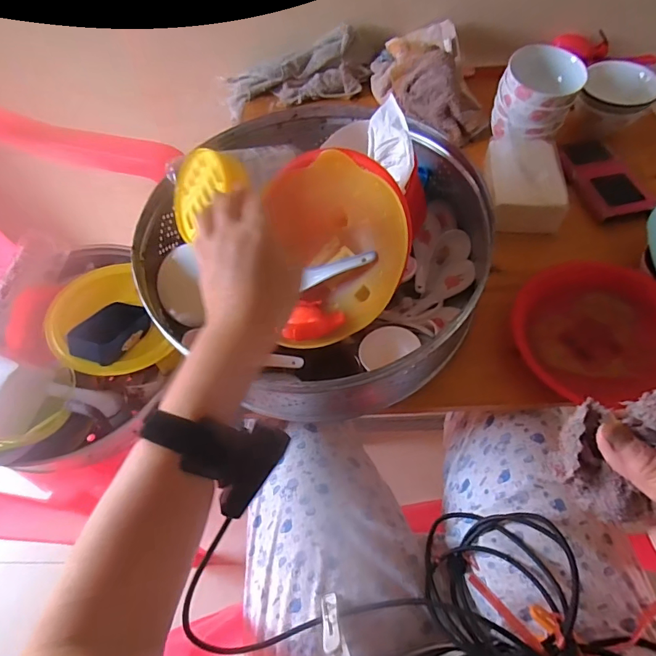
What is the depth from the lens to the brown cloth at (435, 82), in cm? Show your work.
Edge pixels: (419, 28), (459, 146)
Physical size parallel to the image plane ≈ 20.6 cm
Size in the image = √((459 - 419)² + (146 - 28)²) = 125 px
Focal length ≈ 440 px
Distance = focal length × physical size / size in the image = 440 × 20.6 / 125 = 72.5 cm
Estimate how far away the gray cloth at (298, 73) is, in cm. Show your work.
Edge pixels: (233, 121), (370, 58)
Physical size parallel to the image plane ≈ 27.2 cm
Size in the image = √((370 - 233)² + (121 - 58)²) = 151 px
Distance = focal length × physical size / size in the image = 440 × 27.2 / 151 = 79.3 cm
